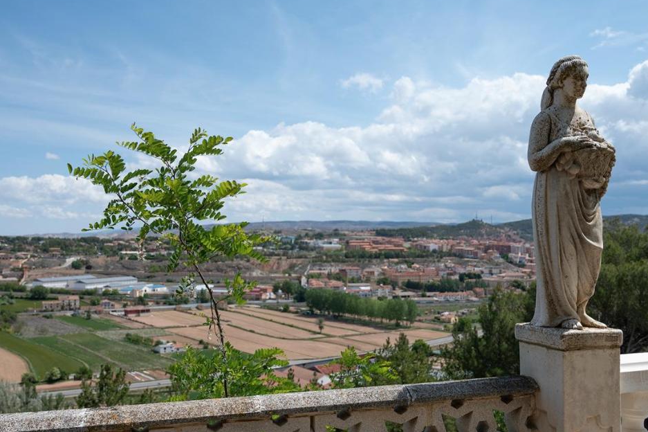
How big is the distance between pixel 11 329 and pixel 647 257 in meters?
52.4

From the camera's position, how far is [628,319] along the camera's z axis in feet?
58.7

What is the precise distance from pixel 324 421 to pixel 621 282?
18433 millimetres

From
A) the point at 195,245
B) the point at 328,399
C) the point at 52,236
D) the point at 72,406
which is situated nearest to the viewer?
the point at 328,399

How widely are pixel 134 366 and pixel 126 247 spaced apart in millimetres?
33165

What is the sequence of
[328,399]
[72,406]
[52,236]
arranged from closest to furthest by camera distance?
1. [328,399]
2. [72,406]
3. [52,236]

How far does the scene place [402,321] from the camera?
47.6m

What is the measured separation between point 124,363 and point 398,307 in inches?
907

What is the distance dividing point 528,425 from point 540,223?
3.69 feet

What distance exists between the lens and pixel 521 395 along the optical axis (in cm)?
281

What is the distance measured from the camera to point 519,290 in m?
23.3

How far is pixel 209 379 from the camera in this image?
4677 mm

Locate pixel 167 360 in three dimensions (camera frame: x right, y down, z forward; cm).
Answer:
(-1045, 968, 3493)

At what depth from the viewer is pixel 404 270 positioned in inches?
2315

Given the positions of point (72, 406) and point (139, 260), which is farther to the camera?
point (72, 406)

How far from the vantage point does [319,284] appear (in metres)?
46.1

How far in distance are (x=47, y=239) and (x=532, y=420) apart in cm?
5018

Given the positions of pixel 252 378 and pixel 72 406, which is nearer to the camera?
pixel 252 378

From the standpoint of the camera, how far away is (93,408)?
7.68 feet

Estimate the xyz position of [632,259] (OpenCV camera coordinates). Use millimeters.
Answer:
(12624, 1802, 20753)

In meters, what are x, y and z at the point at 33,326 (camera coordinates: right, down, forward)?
(-26.71, 10.20, 48.55)

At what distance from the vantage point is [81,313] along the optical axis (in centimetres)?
4807
